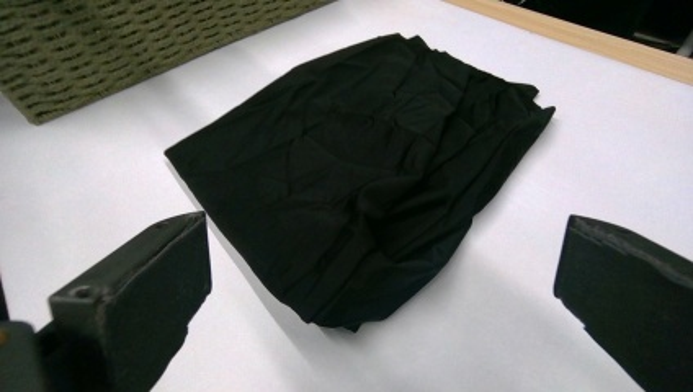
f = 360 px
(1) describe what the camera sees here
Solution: A wrinkled piece of black fabric lies on a white surface between two dark gripper fingers, with part of a woven olive-green basket at the top left.
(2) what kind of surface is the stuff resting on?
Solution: a smooth white tabletop
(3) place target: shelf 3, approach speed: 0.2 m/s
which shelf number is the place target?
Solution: shelf 3
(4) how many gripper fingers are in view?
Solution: two
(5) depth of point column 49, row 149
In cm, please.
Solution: Around 30.4 cm.
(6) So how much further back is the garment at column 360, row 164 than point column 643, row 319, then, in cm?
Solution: Around 17.7 cm.
